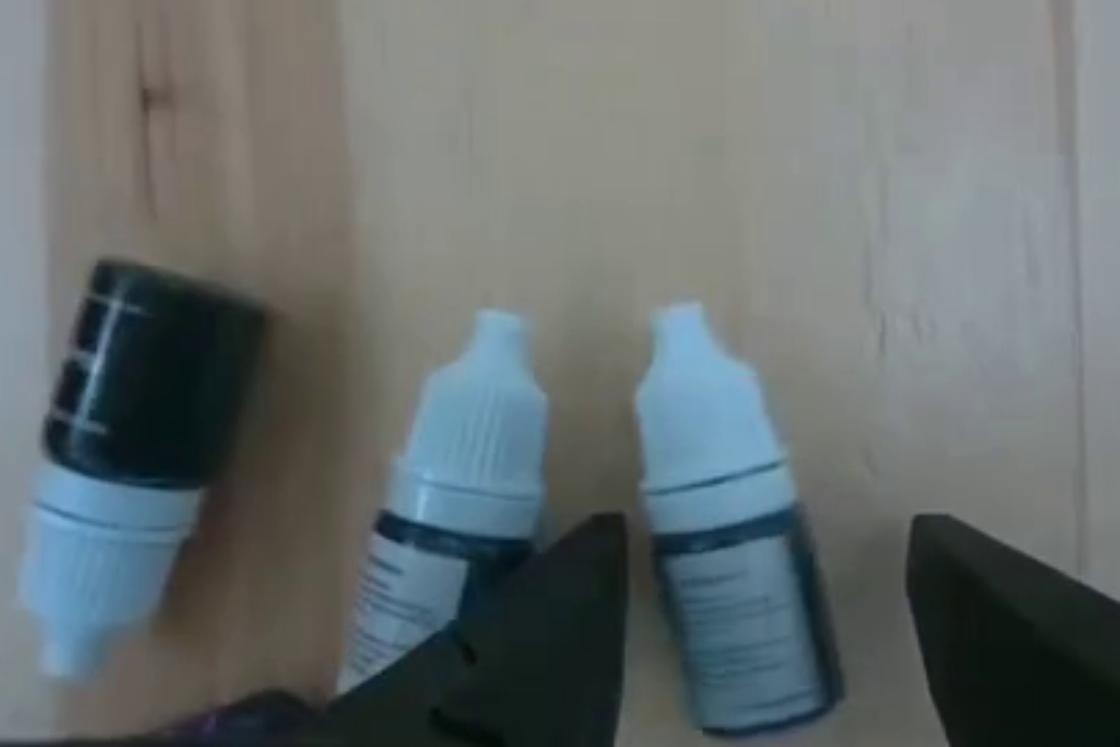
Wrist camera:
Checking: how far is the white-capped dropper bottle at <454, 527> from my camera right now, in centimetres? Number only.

10

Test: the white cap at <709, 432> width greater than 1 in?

No

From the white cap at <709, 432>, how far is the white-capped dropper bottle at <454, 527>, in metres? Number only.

0.03

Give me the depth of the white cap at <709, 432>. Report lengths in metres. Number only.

0.10

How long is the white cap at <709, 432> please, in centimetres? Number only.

2

